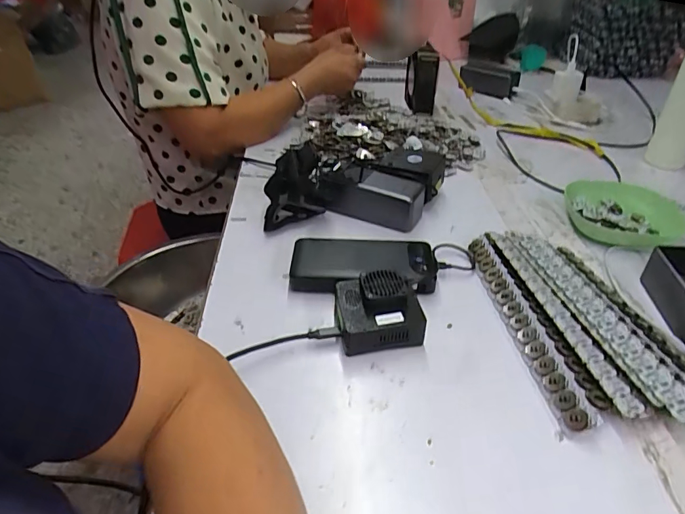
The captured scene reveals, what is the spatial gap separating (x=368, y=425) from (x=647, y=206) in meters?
0.52

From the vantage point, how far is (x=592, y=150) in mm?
824

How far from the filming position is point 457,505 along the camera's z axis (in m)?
0.33

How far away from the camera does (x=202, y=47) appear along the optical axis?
0.67 meters

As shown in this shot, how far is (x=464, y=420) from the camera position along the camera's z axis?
1.238 ft

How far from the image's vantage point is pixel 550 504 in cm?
32.5

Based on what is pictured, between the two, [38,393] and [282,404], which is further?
[282,404]

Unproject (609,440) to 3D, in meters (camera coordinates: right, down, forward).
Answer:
(0.216, 0.148, 0.359)

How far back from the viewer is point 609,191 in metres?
0.66

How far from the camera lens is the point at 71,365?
0.716 feet

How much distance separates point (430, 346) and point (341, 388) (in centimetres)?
9.9

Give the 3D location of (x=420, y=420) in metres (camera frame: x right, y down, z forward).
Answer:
(0.065, 0.135, 0.378)

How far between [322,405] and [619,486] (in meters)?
0.24

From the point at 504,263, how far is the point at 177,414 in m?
0.39

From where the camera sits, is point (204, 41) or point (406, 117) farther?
point (406, 117)

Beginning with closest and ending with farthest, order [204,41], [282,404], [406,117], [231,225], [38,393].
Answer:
[38,393] < [282,404] < [231,225] < [204,41] < [406,117]

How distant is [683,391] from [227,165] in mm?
763

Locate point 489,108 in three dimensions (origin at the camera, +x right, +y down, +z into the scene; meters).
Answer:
(0.338, -0.339, 1.035)

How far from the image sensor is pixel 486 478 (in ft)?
1.12

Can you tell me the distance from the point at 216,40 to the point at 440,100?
54.0 cm

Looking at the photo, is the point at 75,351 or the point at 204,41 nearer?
the point at 75,351

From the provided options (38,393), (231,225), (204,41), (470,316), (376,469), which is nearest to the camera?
(38,393)

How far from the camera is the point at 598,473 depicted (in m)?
0.34
